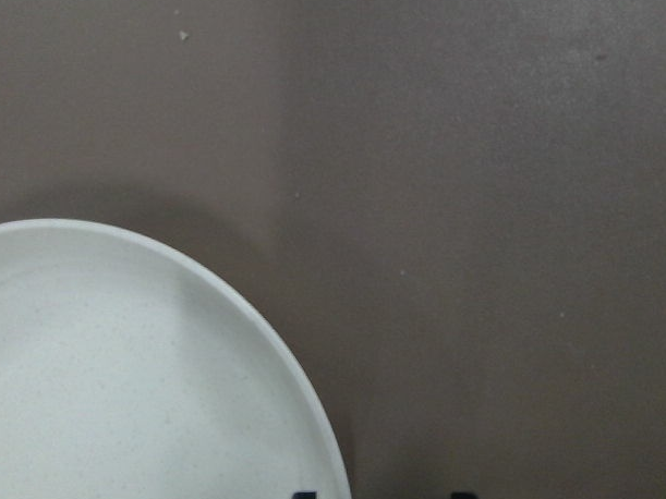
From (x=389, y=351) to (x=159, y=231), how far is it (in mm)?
93

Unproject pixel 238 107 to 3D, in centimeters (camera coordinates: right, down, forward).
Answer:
(-3.4, -5.1, 18.0)

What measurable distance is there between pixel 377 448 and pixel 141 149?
13.6 centimetres

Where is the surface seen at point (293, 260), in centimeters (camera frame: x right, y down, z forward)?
(-1.4, 0.4, 17.6)

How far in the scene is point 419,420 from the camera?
0.549ft

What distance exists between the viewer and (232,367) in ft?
0.58

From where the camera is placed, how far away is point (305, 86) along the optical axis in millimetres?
176

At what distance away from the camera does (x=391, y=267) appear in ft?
0.56

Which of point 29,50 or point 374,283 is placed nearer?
point 374,283

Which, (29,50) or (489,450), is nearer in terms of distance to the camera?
(489,450)

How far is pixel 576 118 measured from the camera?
0.522 ft

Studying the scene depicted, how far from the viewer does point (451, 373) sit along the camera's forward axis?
166mm

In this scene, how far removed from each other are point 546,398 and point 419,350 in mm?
42

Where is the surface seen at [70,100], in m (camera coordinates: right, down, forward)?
(-0.100, -0.057, 0.193)

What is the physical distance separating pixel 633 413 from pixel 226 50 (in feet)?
0.60

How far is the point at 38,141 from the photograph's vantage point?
0.20 meters

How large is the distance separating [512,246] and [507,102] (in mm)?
47

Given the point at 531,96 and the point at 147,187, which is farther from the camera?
the point at 147,187

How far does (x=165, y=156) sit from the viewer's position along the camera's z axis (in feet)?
0.61

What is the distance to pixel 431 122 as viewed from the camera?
0.17 m

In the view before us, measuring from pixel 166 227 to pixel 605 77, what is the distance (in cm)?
15.7
